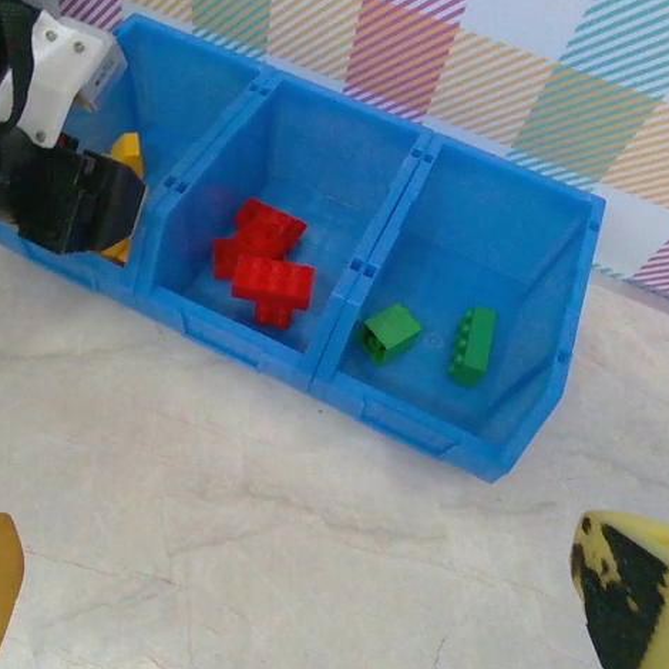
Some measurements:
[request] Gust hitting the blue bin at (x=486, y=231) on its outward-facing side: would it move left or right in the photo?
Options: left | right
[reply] left
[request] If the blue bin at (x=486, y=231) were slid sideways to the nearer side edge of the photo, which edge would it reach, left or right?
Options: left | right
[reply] right
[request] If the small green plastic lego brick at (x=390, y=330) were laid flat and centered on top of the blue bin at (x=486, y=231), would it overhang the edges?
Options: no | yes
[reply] no
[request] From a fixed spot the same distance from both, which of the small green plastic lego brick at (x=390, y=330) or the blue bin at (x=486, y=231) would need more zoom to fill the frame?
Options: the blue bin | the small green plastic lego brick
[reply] the small green plastic lego brick
